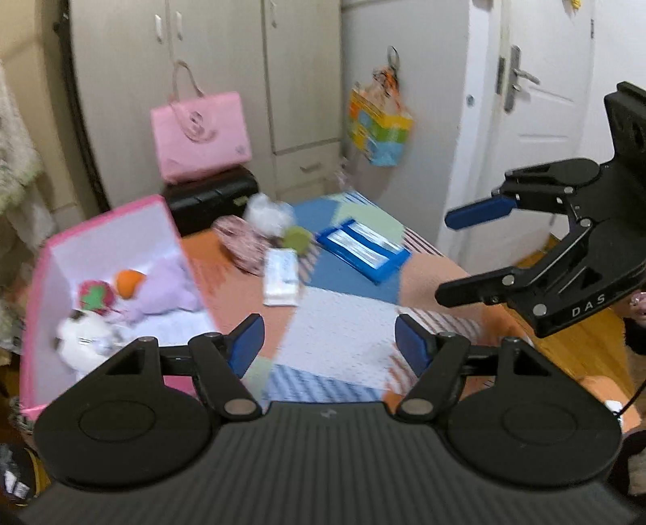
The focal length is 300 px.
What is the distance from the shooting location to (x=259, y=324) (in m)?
0.139

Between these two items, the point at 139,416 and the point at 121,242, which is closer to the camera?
the point at 139,416

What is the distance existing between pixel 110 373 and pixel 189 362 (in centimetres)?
2.8

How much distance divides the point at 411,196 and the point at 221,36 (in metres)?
0.906

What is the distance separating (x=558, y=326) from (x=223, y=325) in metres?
0.338

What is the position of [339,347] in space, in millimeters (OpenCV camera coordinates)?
(14, 109, 324)

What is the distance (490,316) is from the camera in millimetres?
349

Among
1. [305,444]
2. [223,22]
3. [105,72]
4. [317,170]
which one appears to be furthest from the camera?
[317,170]

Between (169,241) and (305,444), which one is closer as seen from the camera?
(305,444)

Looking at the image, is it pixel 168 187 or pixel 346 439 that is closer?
pixel 346 439

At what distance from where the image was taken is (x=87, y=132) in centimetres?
72.9

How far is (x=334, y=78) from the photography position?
115.0 cm

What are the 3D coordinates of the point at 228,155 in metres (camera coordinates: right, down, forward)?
(-0.328, -0.316, 0.940)

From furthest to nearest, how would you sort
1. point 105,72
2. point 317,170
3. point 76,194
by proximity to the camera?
point 317,170
point 76,194
point 105,72

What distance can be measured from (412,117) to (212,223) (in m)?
0.758

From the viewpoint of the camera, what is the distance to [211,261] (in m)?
0.439

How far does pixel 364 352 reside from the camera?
12.49 inches

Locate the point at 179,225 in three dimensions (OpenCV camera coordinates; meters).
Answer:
(-0.482, -0.078, 0.903)

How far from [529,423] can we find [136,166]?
1174 mm

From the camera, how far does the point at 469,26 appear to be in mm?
575

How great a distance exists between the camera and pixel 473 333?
0.329 m

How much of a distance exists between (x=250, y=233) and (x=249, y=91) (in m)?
0.832

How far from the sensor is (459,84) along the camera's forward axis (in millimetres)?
702
